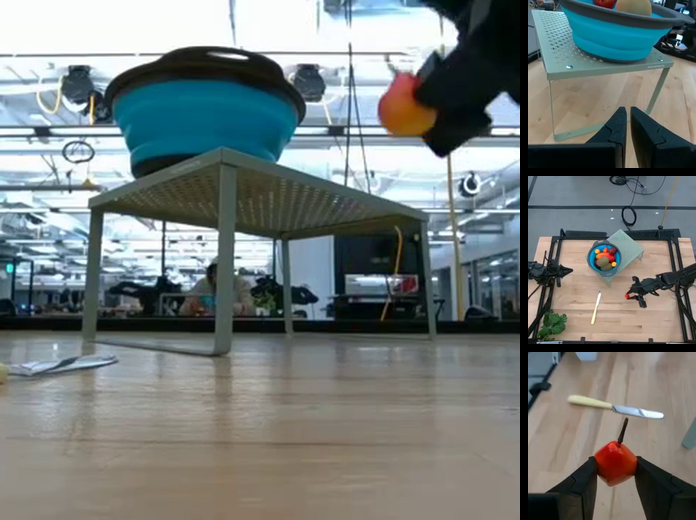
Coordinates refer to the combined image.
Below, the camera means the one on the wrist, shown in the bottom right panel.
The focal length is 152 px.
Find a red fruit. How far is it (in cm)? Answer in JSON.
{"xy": [616, 463], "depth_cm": 9.2}
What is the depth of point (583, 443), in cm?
29.0
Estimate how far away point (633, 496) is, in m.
0.22
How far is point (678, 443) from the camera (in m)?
0.26
